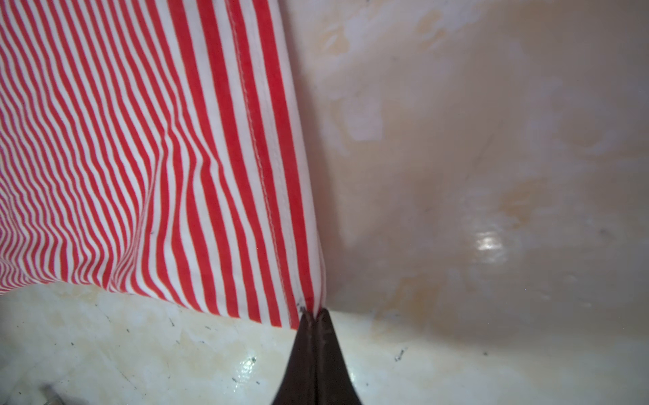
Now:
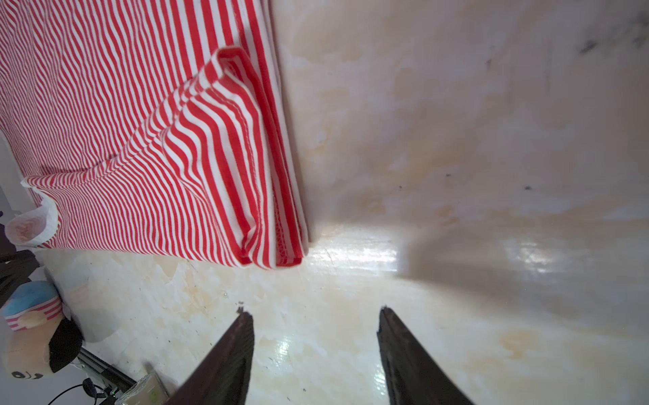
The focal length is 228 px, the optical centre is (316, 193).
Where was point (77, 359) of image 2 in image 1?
out of view
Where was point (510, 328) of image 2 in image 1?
[514, 182]
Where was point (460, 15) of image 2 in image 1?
out of view
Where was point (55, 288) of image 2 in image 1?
out of view
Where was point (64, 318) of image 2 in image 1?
out of view
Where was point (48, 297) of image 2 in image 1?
out of view
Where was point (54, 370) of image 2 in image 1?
out of view
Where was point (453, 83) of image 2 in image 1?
out of view
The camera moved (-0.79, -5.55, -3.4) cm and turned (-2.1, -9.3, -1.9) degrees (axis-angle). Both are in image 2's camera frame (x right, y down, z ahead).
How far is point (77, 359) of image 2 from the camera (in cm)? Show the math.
Match in image 1: out of view, so can't triangulate
Depth by eye ~ 53.2 cm
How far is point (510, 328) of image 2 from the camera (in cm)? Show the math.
Match in image 1: (514, 182)
Lens distortion: small, but non-square pixels can throw off triangulation
Depth by eye ~ 9.3 cm
